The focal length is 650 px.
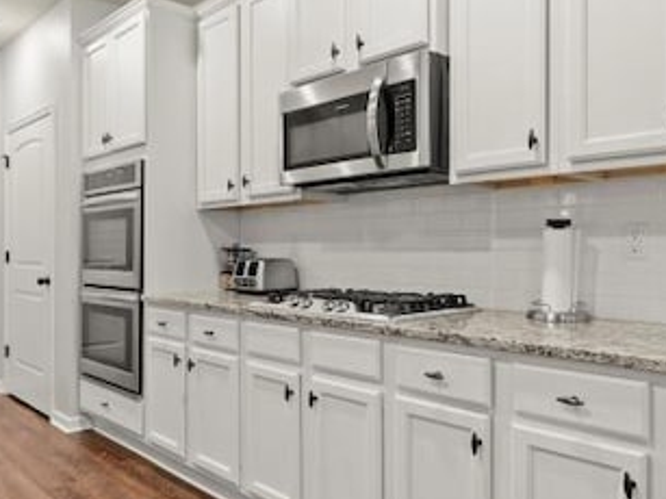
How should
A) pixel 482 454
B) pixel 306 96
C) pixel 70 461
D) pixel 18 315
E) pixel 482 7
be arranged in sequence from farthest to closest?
pixel 18 315 > pixel 70 461 > pixel 306 96 > pixel 482 7 > pixel 482 454

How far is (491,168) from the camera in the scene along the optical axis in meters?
2.30

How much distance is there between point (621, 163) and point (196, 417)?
2.06m

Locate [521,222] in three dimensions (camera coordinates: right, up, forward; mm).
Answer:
(693, 101, 2545)

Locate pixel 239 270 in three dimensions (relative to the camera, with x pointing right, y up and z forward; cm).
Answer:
(-50, -11, 340)

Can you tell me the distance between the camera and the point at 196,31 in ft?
12.1

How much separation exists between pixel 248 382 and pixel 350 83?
4.26ft

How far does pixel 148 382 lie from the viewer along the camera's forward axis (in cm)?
334

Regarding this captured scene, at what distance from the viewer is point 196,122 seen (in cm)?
367

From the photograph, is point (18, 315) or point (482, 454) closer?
point (482, 454)

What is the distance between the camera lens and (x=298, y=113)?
2.86m

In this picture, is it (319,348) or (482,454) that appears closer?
(482,454)

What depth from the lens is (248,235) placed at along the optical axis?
3806 millimetres

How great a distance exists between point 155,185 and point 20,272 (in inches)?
72.5

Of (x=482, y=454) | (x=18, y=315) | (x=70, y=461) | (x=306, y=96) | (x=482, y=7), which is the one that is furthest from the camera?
(x=18, y=315)

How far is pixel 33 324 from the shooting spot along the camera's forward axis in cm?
445

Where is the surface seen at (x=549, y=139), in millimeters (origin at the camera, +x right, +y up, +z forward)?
(678, 349, 2171)

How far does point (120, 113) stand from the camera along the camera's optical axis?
3.66 metres

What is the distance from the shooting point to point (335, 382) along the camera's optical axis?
235cm

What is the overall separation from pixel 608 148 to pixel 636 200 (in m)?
0.33

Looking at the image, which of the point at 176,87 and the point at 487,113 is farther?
the point at 176,87

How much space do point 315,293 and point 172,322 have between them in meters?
0.77

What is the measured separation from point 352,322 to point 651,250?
99cm
